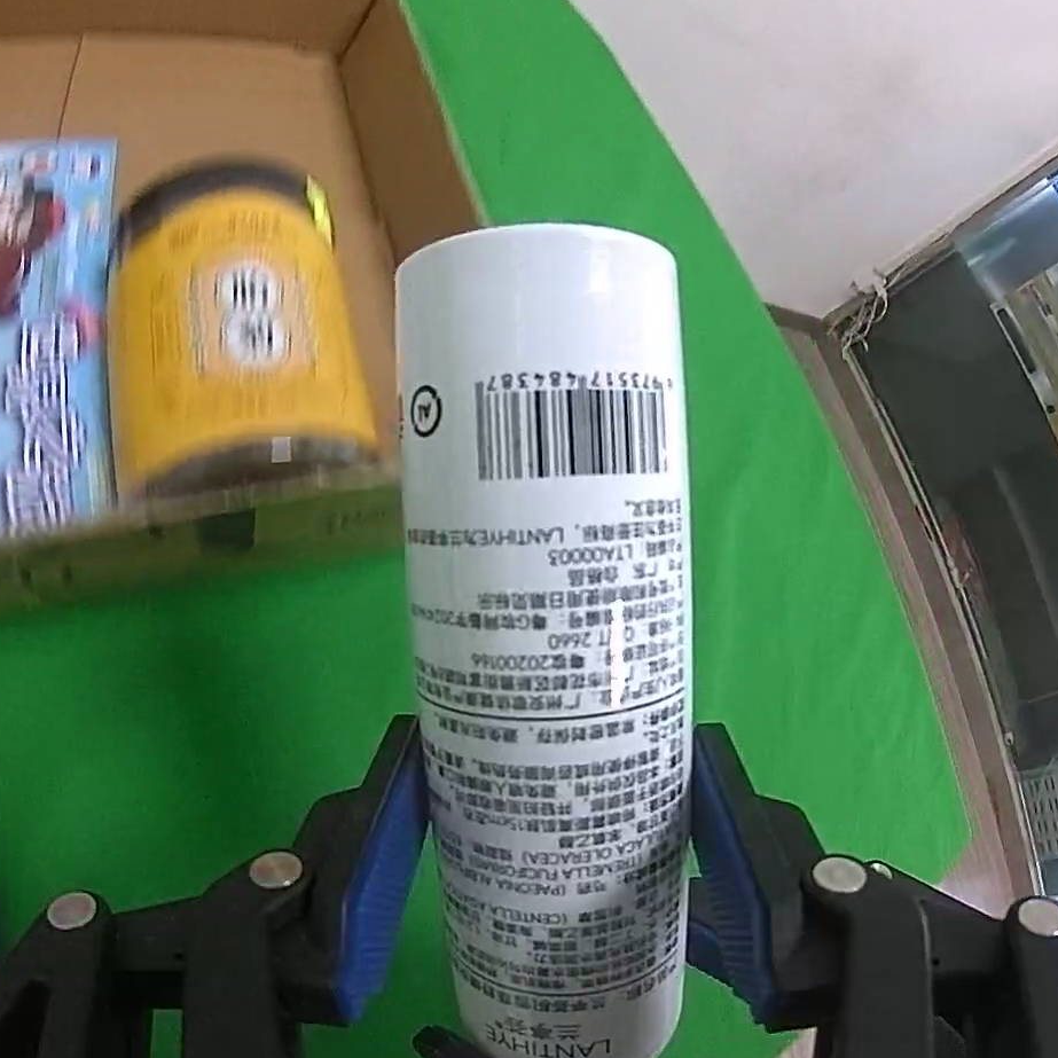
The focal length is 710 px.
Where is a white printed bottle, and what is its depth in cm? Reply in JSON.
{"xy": [547, 584], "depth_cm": 8.8}
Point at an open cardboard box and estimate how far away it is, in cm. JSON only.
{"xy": [369, 45], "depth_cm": 31.8}
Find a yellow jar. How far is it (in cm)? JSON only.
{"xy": [232, 343], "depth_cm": 15.7}
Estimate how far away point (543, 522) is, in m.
0.088
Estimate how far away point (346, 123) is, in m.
0.313
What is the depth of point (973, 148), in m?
1.295
